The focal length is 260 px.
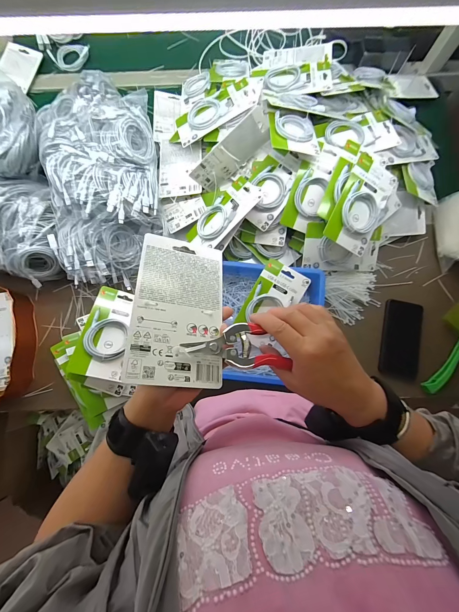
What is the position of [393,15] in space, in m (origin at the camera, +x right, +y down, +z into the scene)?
(0.440, -0.780, 0.694)

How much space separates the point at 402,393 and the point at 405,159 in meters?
0.514

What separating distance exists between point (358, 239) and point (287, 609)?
1.750ft

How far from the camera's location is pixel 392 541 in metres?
0.177

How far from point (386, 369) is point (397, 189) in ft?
1.337

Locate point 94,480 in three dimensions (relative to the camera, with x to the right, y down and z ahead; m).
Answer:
(-0.136, 0.176, 0.260)

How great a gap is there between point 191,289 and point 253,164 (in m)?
0.423

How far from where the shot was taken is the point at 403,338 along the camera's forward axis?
58.2 cm

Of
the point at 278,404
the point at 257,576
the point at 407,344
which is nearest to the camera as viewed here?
the point at 257,576

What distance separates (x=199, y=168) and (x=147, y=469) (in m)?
0.526

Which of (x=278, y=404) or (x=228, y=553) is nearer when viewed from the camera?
(x=228, y=553)

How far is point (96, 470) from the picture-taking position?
0.863 ft

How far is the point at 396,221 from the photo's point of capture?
0.589 metres

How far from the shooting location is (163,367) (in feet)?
0.833

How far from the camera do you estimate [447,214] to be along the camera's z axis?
0.592 m

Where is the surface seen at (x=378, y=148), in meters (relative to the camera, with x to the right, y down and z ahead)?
(0.318, -0.337, 0.553)

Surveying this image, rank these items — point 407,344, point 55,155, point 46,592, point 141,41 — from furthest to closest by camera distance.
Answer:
point 141,41 → point 407,344 → point 55,155 → point 46,592

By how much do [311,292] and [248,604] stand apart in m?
0.505

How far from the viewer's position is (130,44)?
75.3 centimetres

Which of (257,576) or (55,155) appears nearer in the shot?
(257,576)

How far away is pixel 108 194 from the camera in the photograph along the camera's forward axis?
523 mm

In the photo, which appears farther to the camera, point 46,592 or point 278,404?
point 278,404

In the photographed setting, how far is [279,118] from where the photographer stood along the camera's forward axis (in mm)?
530
